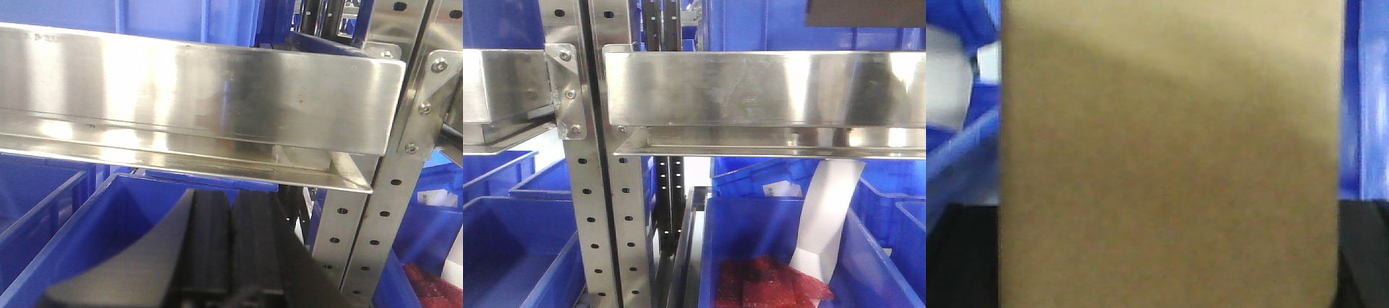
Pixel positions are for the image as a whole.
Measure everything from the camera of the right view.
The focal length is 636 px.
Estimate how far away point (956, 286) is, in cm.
8.6
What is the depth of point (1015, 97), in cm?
9.2
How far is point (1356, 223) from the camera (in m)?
0.100
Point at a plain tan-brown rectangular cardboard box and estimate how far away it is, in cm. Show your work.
Pixel: (1173, 94)
Edges: (1002, 92), (1339, 92)
Size in pixels = 1339 - 1002 = 337 px
Real size: about 4.9 cm
Depth = focal length * real size / size in pixels = 636 * 4.9 / 337 = 9.2 cm
